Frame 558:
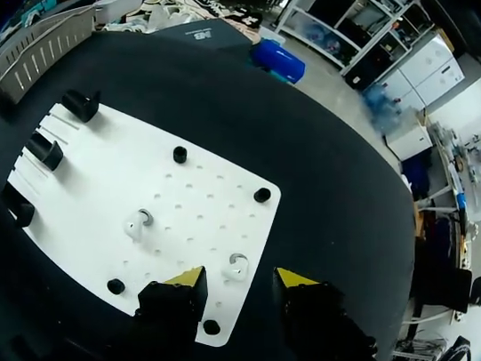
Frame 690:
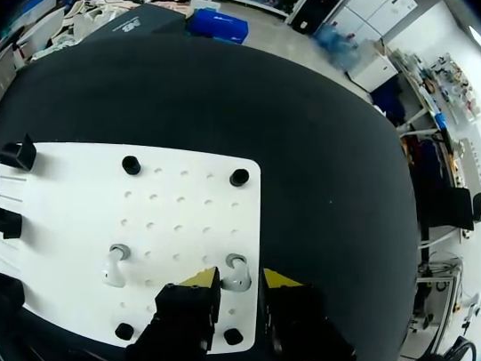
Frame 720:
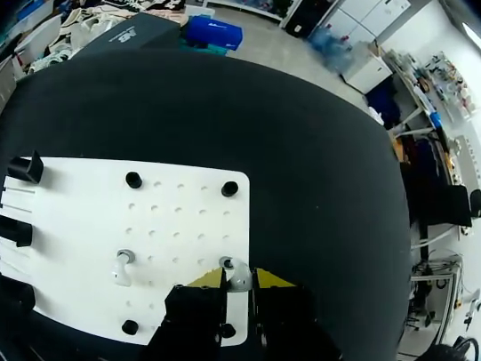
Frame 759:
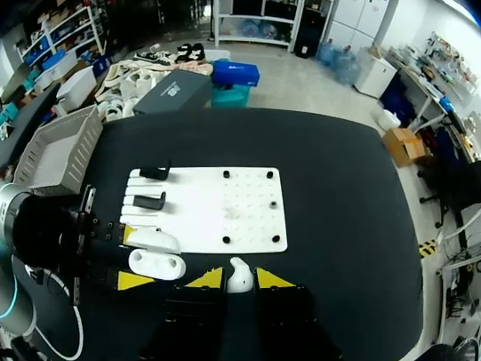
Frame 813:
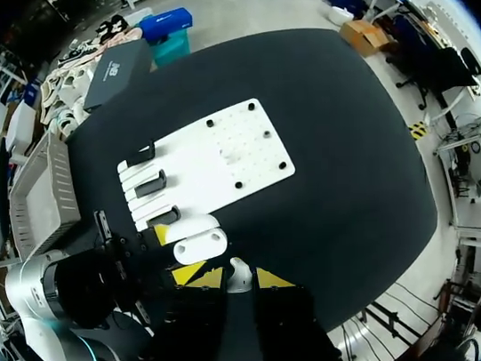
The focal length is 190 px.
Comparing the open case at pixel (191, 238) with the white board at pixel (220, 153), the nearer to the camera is the open case.
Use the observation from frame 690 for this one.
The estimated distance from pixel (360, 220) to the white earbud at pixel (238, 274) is 0.17 m.
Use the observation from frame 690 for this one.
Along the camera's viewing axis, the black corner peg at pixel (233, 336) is 0.10 m out.
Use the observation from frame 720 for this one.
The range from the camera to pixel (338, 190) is 0.22 m.
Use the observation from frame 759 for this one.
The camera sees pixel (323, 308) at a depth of 0.24 m.
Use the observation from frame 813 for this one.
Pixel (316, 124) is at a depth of 0.33 m.
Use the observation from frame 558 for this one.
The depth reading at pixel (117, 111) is 0.16 m.
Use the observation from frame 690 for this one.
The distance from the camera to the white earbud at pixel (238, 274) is 0.10 m.
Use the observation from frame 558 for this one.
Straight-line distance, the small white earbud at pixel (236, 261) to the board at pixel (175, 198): 0.07 m.
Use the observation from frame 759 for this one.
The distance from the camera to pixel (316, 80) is 2.02 m.
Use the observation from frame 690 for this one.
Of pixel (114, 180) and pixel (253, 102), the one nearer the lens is pixel (114, 180).
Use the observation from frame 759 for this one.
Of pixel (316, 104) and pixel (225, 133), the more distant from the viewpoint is pixel (316, 104).
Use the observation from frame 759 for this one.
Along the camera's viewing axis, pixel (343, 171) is 0.38 m out.
